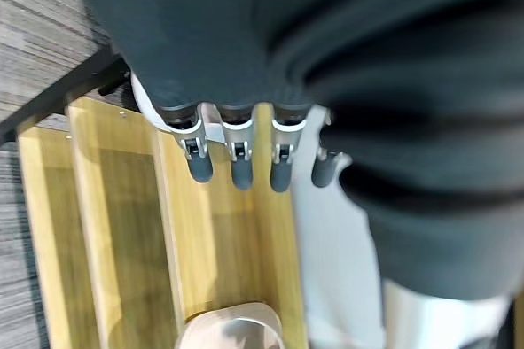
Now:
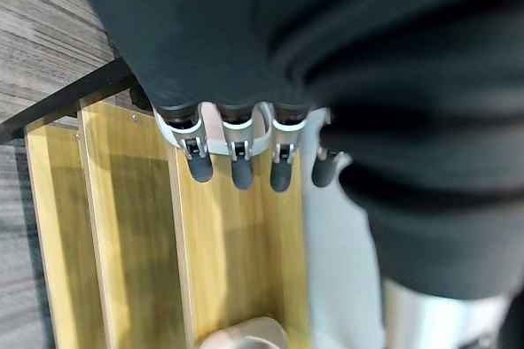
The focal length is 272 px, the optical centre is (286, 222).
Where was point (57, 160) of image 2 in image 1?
[49, 161]
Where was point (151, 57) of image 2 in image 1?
on the gripper
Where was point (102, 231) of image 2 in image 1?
[92, 222]
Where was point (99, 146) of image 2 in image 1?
[88, 140]
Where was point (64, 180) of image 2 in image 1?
[56, 180]
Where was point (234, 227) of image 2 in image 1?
[222, 213]
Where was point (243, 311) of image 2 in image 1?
[234, 295]
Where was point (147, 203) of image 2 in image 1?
[137, 196]
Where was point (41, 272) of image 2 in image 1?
[34, 273]
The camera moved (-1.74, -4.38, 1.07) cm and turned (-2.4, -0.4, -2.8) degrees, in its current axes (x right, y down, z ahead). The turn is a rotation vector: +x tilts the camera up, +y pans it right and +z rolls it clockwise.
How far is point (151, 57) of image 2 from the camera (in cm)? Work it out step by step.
Match in image 1: it moves with the camera, so can't triangulate
Depth ≈ 6.7 cm
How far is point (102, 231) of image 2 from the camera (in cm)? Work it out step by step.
Match in image 1: (92, 222)
Lens distortion: small
Without the rotation = (92, 222) rotated by (2.4, 0.4, 2.8) degrees = (95, 201)
Parallax in y = 201 - 231 = -30 px
Pixels from centre = 201 - 222 = -21 px
Depth = (focal length × move down - pixels from centre × move ahead) / parallax = (272 × (-4.38) - (-21) × 1.07) / (-30) = (-1191.36 - (-22.47)) / (-30) = -1168.89 / (-30) = 39.0 cm
